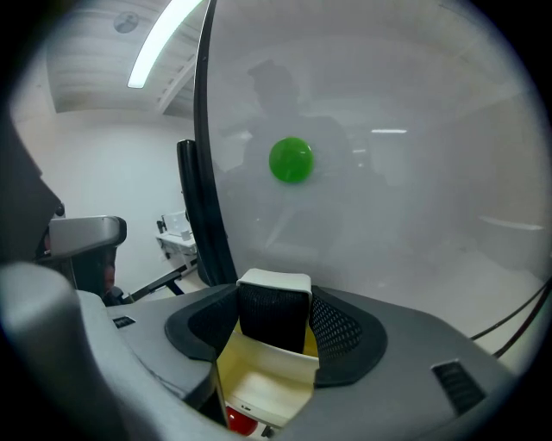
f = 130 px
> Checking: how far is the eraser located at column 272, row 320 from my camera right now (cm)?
Roughly 8 cm.
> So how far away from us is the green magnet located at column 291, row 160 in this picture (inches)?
3 in or so.
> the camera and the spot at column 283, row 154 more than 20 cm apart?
Nope
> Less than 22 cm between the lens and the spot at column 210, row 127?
Yep
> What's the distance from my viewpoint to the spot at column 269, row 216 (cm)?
11 cm, roughly.
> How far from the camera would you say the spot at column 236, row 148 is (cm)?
I'd say 10 cm.
